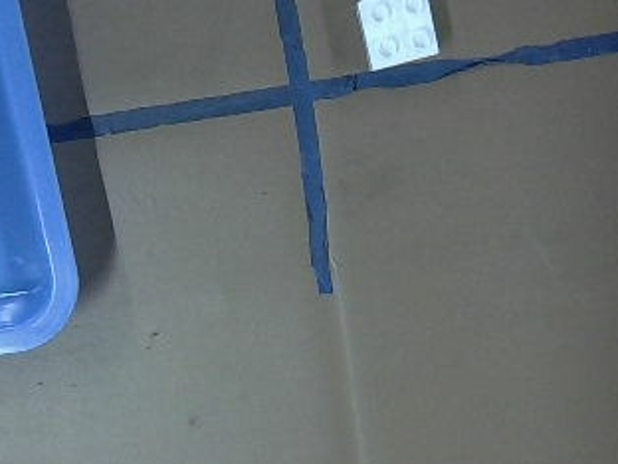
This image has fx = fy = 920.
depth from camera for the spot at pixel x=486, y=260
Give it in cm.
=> 47.8cm
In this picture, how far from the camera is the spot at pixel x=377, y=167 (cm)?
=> 46.9cm
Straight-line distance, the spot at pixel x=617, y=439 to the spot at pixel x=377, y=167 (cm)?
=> 19.9cm
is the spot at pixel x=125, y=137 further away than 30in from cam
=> no
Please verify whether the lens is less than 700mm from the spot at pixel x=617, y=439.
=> yes
